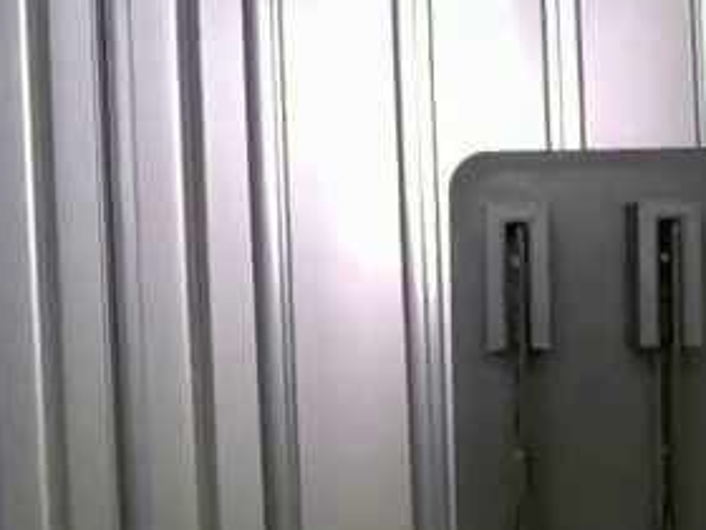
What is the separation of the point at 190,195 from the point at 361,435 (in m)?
0.08

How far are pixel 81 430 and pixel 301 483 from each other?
61mm

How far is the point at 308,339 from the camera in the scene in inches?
10.61

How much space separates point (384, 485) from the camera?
0.872ft

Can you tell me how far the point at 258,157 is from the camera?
0.28 metres

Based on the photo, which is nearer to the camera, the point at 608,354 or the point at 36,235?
the point at 608,354

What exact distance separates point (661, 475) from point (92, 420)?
0.498ft

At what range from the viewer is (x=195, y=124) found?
0.907 ft

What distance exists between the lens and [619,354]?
9.76 inches

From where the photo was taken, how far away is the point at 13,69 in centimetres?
28.2

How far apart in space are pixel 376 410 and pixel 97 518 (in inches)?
3.19

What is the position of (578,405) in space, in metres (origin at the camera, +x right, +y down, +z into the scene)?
(0.058, 0.036, 0.249)

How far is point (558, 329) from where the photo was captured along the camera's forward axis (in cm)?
25.0

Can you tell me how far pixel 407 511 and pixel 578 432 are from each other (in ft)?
0.17

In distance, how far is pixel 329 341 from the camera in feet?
0.88

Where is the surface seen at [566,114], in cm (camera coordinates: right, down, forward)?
(5.7, -4.0, 26.1)

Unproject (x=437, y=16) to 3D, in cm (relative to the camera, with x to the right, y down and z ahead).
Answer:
(2.3, -6.6, 26.7)

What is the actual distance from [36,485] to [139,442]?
0.03 meters

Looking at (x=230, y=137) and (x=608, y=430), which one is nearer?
(x=608, y=430)

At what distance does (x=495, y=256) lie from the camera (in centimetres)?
23.2

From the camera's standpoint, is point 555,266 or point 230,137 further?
point 230,137
